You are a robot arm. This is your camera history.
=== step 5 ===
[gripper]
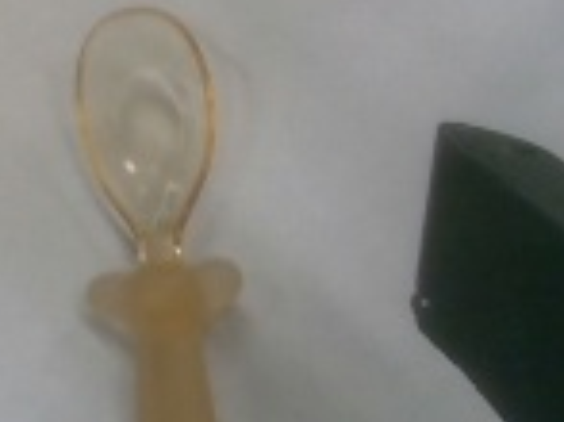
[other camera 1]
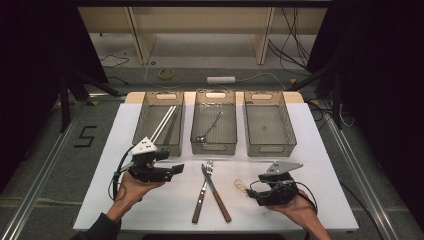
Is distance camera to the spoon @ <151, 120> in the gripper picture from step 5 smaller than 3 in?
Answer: No
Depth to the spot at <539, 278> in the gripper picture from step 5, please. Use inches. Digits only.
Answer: 3.3
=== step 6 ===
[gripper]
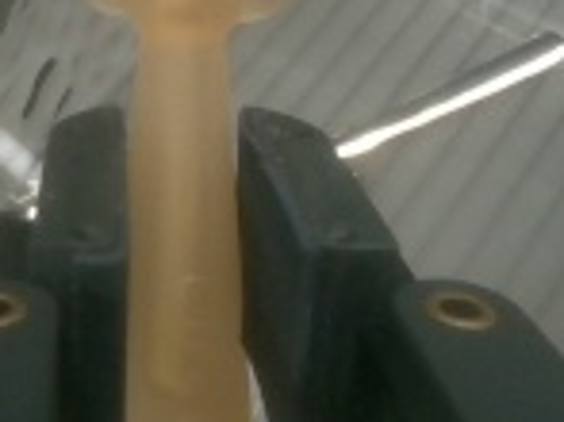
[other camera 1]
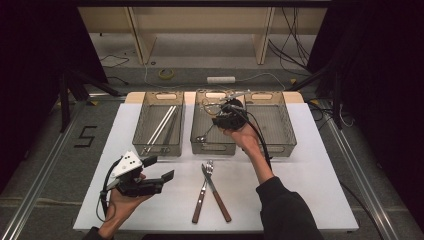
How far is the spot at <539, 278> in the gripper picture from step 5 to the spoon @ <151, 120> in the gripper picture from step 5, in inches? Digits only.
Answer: 4.1
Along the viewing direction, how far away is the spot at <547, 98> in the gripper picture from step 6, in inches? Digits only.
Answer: 10.1
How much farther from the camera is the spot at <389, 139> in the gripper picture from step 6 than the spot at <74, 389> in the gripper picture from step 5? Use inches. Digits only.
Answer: 3.8
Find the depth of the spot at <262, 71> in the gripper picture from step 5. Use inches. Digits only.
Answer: 7.0
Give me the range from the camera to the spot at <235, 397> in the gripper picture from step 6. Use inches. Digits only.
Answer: 3.2
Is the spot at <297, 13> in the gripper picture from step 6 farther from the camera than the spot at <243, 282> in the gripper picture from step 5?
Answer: Yes
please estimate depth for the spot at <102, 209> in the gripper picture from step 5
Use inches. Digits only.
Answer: 6.4
